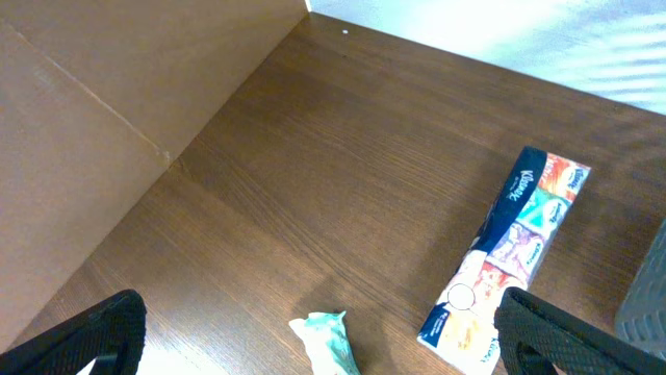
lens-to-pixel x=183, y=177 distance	23.1 inches.
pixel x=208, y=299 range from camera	18.7 inches.
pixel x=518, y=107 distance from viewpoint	19.7 inches.
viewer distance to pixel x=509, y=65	20.8 inches.
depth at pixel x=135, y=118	20.4 inches.
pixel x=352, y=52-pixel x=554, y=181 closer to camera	Pixel x=554, y=181.
